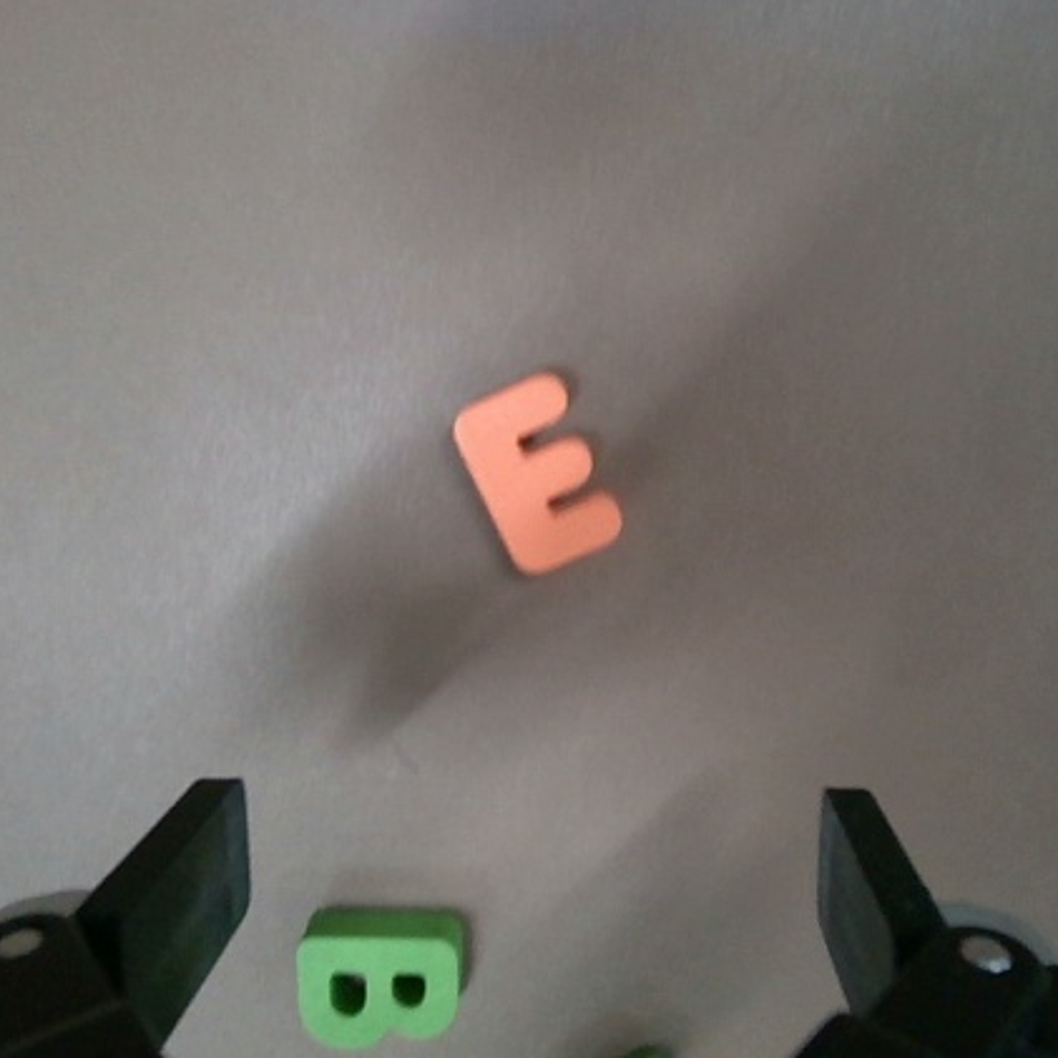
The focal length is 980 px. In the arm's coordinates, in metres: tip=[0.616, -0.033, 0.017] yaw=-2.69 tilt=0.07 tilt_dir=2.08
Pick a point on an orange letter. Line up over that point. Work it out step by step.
Orange letter: pixel (518, 478)
Where the gripper would land: (541, 772)
Gap right in the image: about -0.003 m
Gap up in the image: about 0.059 m
Image right, in the arm's axes = (cos(yaw), sin(yaw)) = (cos(-2.69), sin(-2.69)) = (-0.900, -0.436)
Image up, in the arm's axes = (-sin(yaw), cos(yaw)) = (0.436, -0.900)
Move = gap right * image right + gap up * image up = -0.003 * (-0.900, -0.436) + 0.059 * (0.436, -0.900) = (0.028, -0.052) m
Goal = tip + move = (0.616, -0.033) + (0.028, -0.052) = (0.644, -0.085) m
Length of the move = sqrt(0.028^2 + (-0.052)^2) = 0.059 m
Already lined up (within 0.02 m)? 0.059 >= 0.02, so no
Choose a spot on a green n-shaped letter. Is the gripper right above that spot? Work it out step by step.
Green n-shaped letter: pixel (378, 968)
Where the gripper would land: (541, 772)
Gap right in the image: about -0.032 m
Gap up in the image: about -0.037 m
Image right, in the arm's axes = (cos(yaw), sin(yaw)) = (cos(-2.69), sin(-2.69)) = (-0.900, -0.436)
Image up, in the arm's axes = (-sin(yaw), cos(yaw)) = (0.436, -0.900)
Move = gap right * image right + gap up * image up = -0.032 * (-0.900, -0.436) + (-0.037) * (0.436, -0.900) = (0.013, 0.047) m
Goal = tip + move = (0.616, -0.033) + (0.013, 0.047) = (0.629, 0.014) m
Length of the move = sqrt(0.013^2 + 0.047^2) = 0.049 m
Lined up (within 0.02 m)? 0.049 >= 0.02, so no
